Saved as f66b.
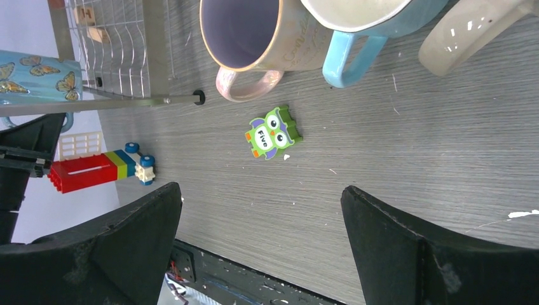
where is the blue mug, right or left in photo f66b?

Right

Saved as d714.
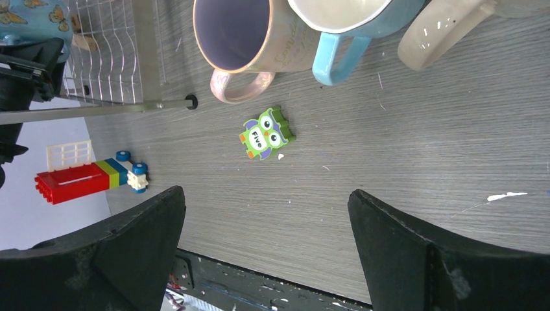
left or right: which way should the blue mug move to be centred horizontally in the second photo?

Left

